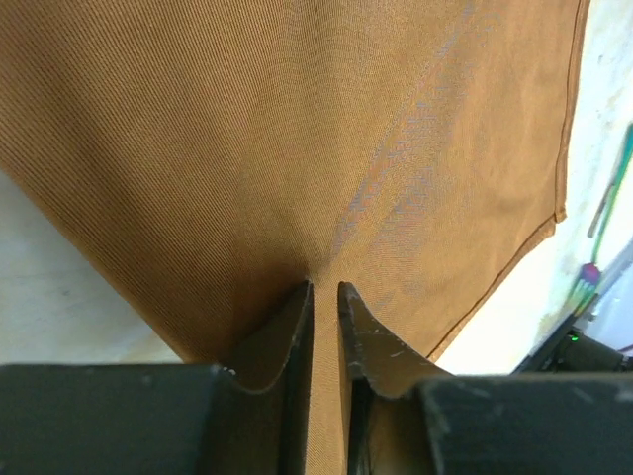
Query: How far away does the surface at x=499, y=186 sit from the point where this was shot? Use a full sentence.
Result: The distance from the camera to the surface at x=499, y=186 is 22.3 centimetres.
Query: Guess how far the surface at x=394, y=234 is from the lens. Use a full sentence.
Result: Seen from the camera, the surface at x=394, y=234 lies at a depth of 17.2 centimetres.
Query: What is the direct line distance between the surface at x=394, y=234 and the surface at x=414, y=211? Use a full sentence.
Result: The real-world distance between the surface at x=394, y=234 and the surface at x=414, y=211 is approximately 1.4 centimetres.
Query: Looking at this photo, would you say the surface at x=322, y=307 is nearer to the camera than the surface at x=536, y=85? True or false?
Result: True.
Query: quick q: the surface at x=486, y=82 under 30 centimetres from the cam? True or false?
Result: True.
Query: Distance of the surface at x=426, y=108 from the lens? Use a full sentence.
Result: The camera sees the surface at x=426, y=108 at a depth of 15.4 centimetres.
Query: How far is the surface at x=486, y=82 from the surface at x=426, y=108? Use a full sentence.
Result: The straight-line distance between the surface at x=486, y=82 and the surface at x=426, y=108 is 4.2 centimetres.
